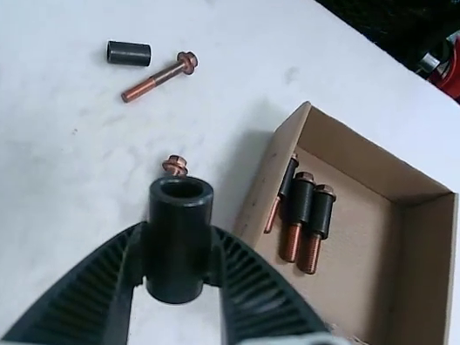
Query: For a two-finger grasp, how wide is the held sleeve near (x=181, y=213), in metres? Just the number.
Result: 0.023
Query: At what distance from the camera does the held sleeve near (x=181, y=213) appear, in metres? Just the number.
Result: 0.116
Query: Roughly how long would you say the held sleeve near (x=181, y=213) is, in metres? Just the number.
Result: 0.043
